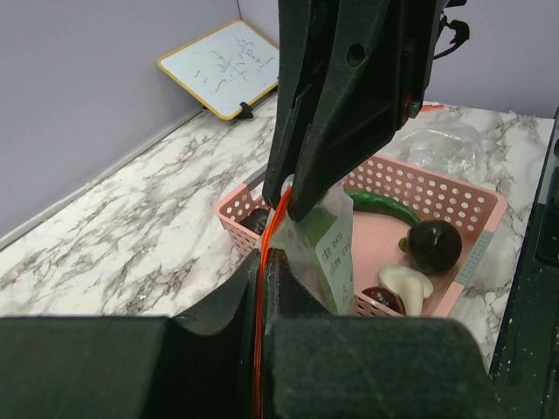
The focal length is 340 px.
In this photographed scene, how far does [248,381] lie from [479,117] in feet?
2.396

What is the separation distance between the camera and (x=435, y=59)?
0.693 m

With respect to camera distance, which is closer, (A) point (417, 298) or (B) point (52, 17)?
(A) point (417, 298)

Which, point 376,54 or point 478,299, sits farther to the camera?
point 478,299

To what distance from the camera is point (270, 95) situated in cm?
84.5

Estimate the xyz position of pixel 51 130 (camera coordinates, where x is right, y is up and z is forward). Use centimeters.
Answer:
(-42.3, 15.3, 62.1)

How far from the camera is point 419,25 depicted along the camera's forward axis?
0.516ft

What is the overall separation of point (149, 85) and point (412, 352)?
2.740ft

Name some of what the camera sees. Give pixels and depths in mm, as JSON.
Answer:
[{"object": "zip-top bag", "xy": [330, 249], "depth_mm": 207}]

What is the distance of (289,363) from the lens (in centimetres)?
3.0

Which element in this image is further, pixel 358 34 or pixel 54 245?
pixel 54 245

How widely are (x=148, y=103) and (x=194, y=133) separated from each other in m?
0.124

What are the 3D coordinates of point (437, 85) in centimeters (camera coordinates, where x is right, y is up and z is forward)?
(33.0, 27.4, 72.7)

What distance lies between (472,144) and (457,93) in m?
0.184

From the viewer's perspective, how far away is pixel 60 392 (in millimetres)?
29

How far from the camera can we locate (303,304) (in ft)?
0.278

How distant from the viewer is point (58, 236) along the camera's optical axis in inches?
22.75

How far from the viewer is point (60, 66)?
1.967 ft
